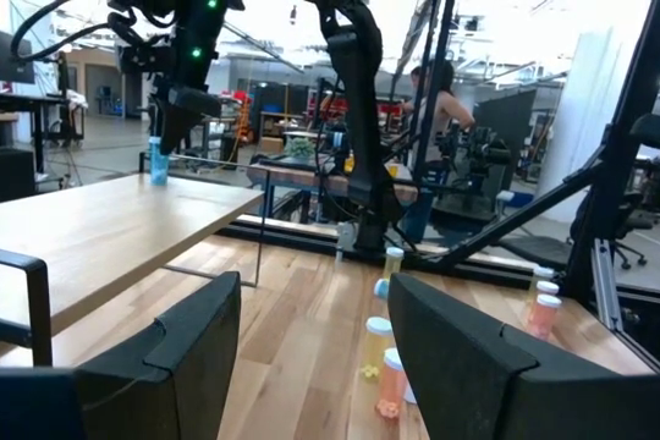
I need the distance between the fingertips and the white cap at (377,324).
roughly 31.1 cm
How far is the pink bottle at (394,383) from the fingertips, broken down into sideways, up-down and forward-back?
right: 8.5 cm / down: 19.7 cm / forward: 18.4 cm
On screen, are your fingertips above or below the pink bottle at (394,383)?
above
